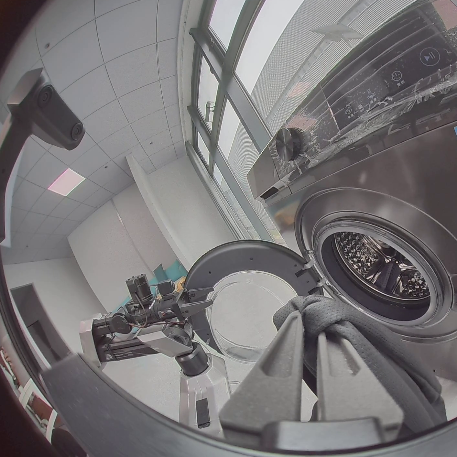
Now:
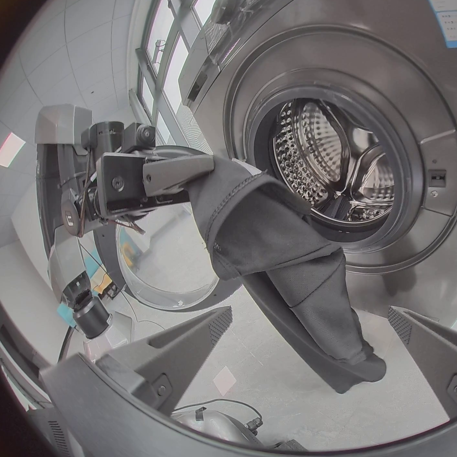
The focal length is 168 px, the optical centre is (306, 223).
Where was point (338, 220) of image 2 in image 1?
[390, 295]
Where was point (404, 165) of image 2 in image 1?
[437, 287]
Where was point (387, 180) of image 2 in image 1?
hidden
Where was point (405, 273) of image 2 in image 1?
[441, 345]
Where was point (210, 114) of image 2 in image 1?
[282, 215]
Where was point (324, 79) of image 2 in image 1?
[380, 225]
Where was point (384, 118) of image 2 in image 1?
[424, 258]
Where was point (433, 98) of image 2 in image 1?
out of view
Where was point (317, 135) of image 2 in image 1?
hidden
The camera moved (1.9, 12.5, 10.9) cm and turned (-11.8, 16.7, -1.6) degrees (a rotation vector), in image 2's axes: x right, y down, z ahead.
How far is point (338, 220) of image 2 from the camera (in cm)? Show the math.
Same point in image 1: (390, 295)
Lens distortion: too large to triangulate
Depth ≈ 42.7 cm
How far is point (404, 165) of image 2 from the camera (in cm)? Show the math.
Same point in image 1: (437, 287)
Lens distortion: too large to triangulate
Depth ≈ 18.0 cm
